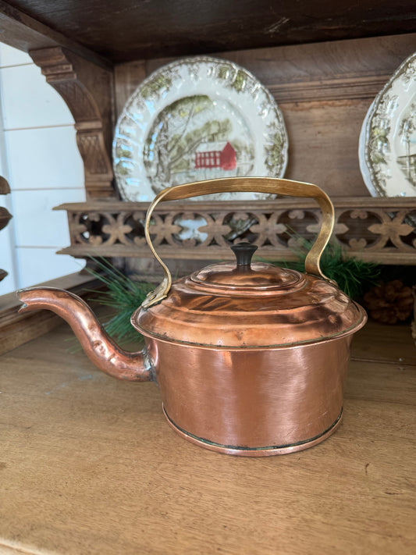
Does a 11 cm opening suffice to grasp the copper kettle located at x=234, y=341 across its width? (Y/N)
N

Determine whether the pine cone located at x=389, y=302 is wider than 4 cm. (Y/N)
Y

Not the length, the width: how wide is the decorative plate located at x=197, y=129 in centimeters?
25.6 cm

